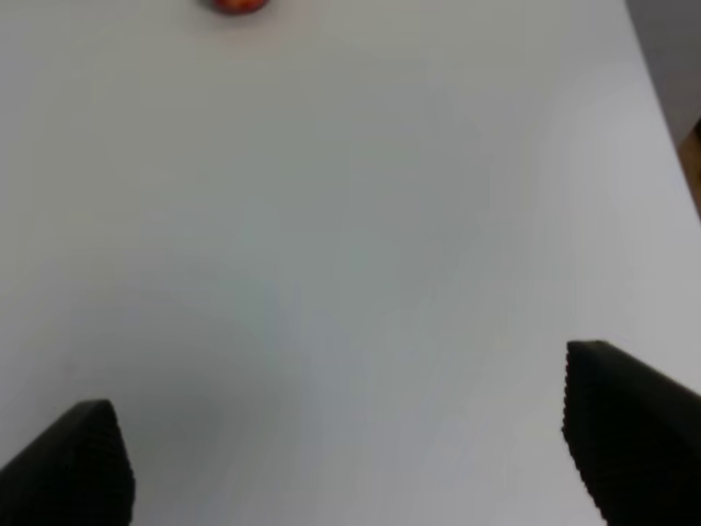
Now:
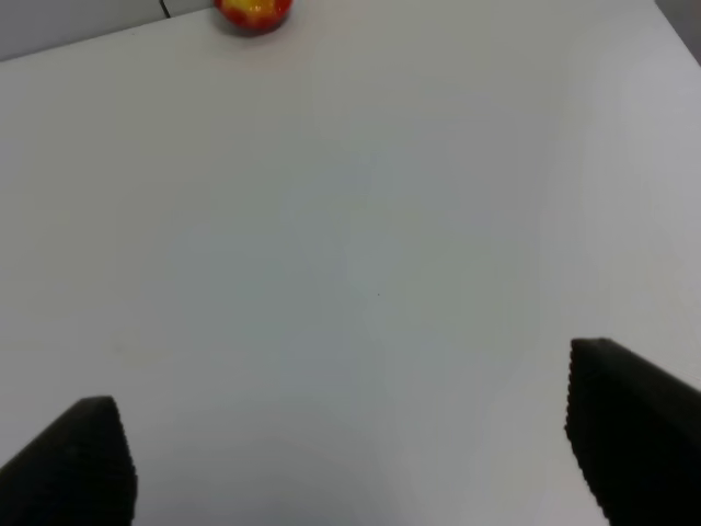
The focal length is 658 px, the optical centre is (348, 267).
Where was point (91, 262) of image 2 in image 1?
[41, 275]
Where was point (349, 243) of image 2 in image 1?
[307, 285]
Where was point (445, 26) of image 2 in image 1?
[420, 42]
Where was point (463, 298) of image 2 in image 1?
[413, 359]
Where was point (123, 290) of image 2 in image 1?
[74, 312]
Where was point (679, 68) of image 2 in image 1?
[642, 129]
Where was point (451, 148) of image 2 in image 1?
[415, 190]
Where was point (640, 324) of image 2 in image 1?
hidden
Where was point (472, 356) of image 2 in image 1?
[416, 421]
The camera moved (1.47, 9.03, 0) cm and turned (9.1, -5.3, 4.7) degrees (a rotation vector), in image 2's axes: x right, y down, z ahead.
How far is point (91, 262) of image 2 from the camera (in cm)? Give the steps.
Match in image 1: (41, 275)
Lens distortion: small
With the camera's turn undone = (41, 275) rotated by (-9.1, 5.3, -4.7) degrees = (114, 401)
Disparity in y = 401 - 262 = 139 px
Pixels from centre = 401 - 267 = 134 px
Depth = (focal length · move down - pixels from centre · move ahead) / disparity = (658 · 9.03 - 134 · 0) / 139 = (5941.74 - 0) / 139 = 5941.74 / 139 = 42.7 cm
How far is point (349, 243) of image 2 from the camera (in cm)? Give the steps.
Match in image 1: (307, 285)
Lens distortion: small
With the camera's turn undone = (307, 285) rotated by (-9.1, 5.3, -4.7) degrees = (374, 392)
Disparity in y = 392 - 243 = 149 px
Pixels from centre = 392 - 267 = 125 px
Depth = (focal length · move down - pixels from centre · move ahead) / disparity = (658 · 9.03 - 125 · 0) / 149 = (5941.74 - 0) / 149 = 5941.74 / 149 = 39.9 cm
